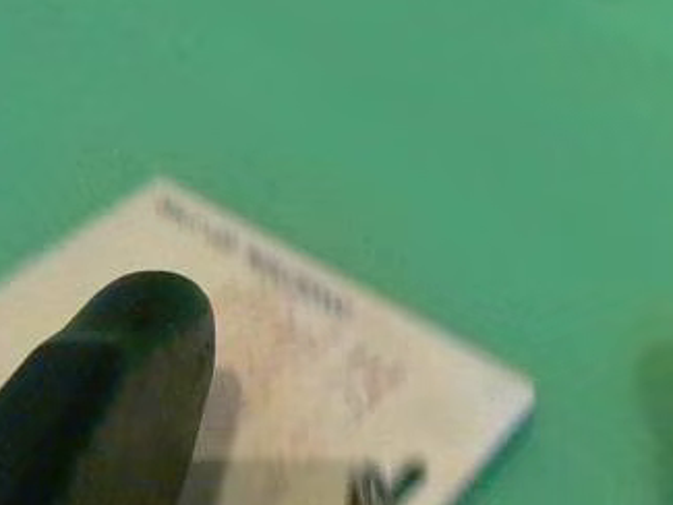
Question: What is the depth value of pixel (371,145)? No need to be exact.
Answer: 17 centimeters

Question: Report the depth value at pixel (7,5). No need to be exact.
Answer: 22 centimeters

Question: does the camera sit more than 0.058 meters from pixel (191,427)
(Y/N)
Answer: Y

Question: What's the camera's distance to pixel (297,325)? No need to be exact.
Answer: 13 centimeters

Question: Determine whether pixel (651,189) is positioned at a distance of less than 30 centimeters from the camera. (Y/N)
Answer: Y

